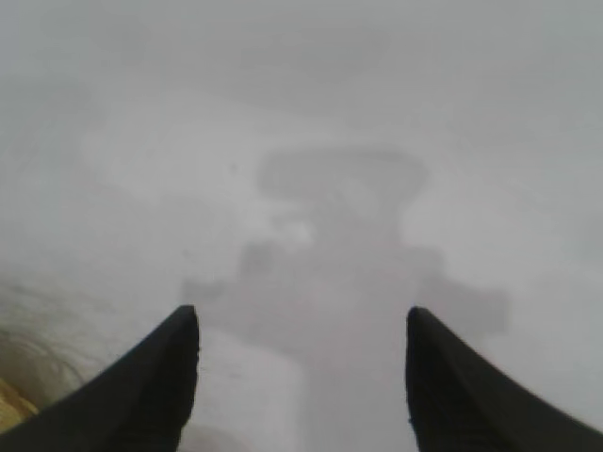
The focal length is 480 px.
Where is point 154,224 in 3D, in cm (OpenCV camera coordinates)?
(-8.3, 0.5, 26.9)

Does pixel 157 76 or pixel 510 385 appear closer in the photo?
pixel 510 385

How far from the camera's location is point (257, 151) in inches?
10.51

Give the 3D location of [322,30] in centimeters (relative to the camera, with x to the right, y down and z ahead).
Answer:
(1.0, -10.3, 26.8)

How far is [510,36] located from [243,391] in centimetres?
23.8

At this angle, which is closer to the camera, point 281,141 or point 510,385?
point 510,385

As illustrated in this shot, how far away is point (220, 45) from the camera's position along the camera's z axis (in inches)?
10.69

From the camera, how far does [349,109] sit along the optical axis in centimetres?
26.5

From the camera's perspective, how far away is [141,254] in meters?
0.27

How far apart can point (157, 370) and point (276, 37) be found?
8.70 inches

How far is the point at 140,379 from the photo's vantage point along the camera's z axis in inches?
3.37

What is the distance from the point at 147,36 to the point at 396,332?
21.4cm

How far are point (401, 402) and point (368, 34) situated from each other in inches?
7.81

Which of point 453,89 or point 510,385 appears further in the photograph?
point 453,89

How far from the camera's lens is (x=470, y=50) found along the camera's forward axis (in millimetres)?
262

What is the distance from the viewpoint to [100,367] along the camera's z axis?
26.6 cm

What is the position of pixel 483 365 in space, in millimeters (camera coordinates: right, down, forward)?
(34, 28, 92)

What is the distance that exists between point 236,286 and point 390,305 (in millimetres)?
84

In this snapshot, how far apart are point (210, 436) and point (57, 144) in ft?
0.60

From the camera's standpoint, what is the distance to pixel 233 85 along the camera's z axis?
27.0 cm

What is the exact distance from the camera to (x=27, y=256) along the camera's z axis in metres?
0.27
